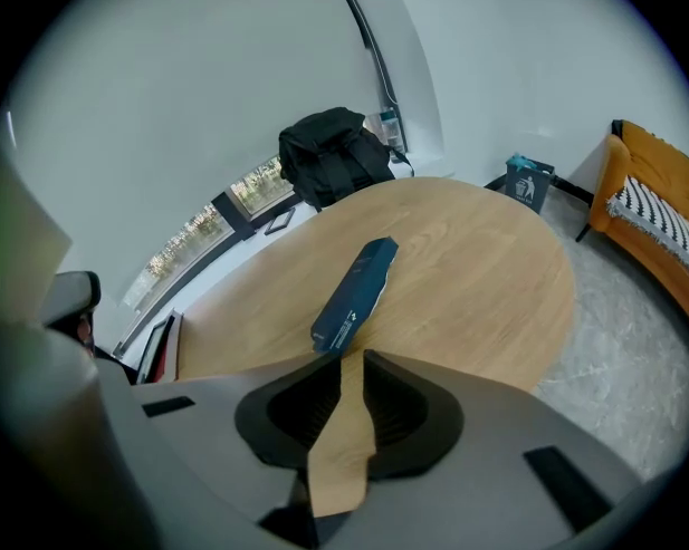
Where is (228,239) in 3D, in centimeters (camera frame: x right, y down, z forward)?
(-54.7, -16.6, 70.0)

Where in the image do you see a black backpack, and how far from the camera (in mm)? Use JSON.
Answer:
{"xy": [333, 154], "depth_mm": 494}

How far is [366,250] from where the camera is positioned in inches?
8.57

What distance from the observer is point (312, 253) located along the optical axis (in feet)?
1.028

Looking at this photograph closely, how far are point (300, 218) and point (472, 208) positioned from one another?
1.831 feet

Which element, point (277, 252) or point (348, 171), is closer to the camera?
point (277, 252)

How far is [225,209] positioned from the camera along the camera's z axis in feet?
1.963

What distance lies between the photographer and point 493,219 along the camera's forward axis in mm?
198

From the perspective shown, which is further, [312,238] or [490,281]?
[312,238]

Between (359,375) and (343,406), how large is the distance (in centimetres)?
3.4

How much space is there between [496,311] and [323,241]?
0.294 meters

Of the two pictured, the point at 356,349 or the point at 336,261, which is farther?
the point at 336,261

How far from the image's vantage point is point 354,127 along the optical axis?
1.546 feet

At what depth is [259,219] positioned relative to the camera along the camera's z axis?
28.29 inches

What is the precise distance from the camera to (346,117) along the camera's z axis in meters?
0.470

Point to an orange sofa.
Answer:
(653,157)

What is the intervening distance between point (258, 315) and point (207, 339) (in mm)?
148

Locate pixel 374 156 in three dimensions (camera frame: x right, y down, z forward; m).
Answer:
(0.099, -0.400, 0.493)

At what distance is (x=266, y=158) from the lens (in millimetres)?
552

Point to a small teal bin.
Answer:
(526, 181)
